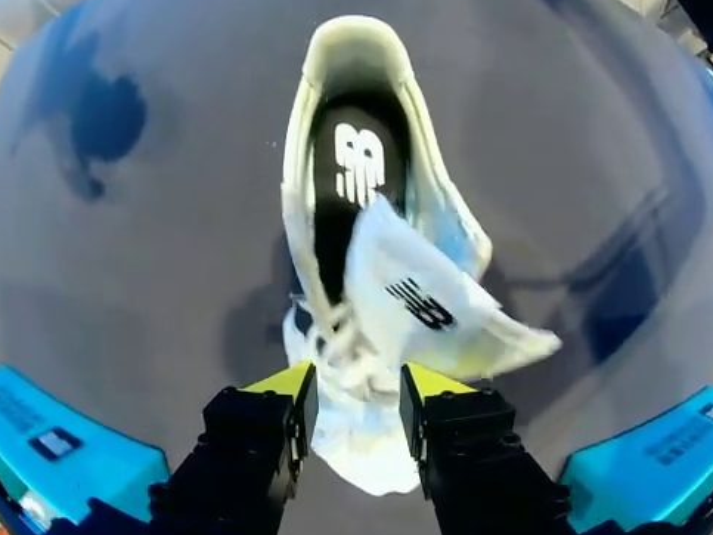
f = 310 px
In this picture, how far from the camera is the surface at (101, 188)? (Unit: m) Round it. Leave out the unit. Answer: 0.23
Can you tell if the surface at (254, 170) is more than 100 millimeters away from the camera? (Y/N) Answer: Y
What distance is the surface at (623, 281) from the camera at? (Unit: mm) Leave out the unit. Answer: 224
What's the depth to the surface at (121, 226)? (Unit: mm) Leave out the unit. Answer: 225
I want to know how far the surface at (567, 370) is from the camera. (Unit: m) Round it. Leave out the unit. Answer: 0.22
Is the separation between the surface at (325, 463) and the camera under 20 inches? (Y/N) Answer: Y
